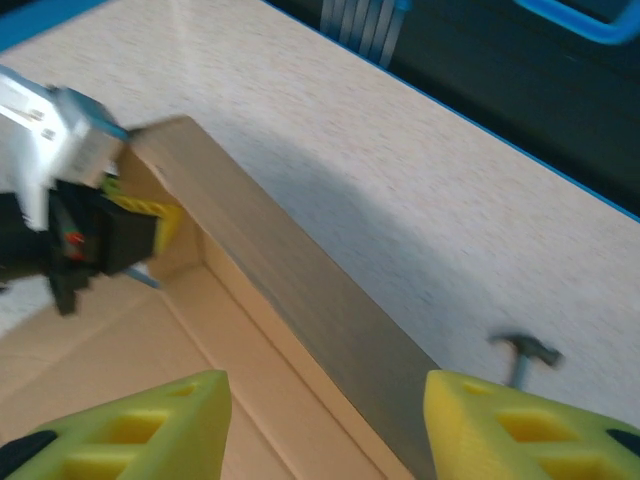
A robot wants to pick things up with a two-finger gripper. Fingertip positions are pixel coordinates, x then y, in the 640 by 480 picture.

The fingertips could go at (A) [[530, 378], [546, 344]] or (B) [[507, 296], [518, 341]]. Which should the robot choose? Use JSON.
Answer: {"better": "A", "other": "finger_hits_object"}

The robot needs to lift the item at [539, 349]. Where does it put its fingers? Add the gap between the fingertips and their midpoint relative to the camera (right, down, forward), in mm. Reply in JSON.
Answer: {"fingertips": [[529, 329], [541, 378]], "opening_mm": 47, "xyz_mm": [209, 106, 380]}

